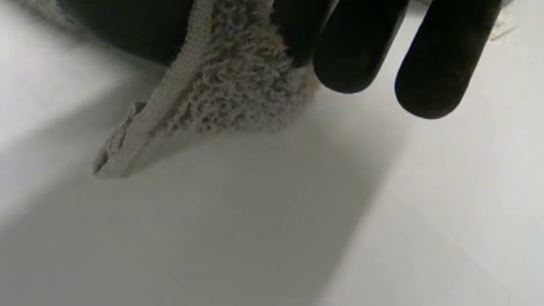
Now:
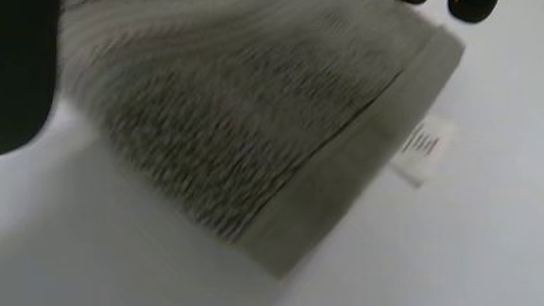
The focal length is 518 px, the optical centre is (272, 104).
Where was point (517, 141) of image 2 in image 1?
[541, 122]
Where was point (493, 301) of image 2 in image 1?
out of view
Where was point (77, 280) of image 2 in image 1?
[114, 301]
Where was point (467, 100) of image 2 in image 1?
[485, 83]
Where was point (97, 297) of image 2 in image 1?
out of view
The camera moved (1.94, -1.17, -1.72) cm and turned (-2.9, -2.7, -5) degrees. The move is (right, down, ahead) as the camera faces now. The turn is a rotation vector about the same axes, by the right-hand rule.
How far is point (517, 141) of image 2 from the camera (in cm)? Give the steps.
In image 1: (541, 122)
Lens distortion: small
Without the rotation = (541, 122) rotated by (2.9, 2.7, 5) degrees = (571, 121)
Disparity in x = 571 - 517 = 54 px
Pixels from centre = 571 - 272 = 299 px
Depth = (focal length × move right - pixels from centre × move ahead) / disparity = (518 × 1.94 - 299 × (-1.72)) / 54 = (1004.92 - (-514.28)) / 54 = 1519.2 / 54 = 28.1 cm
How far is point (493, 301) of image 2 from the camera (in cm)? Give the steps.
In image 1: out of view, so can't triangulate
Estimated depth ≈ 21.0 cm
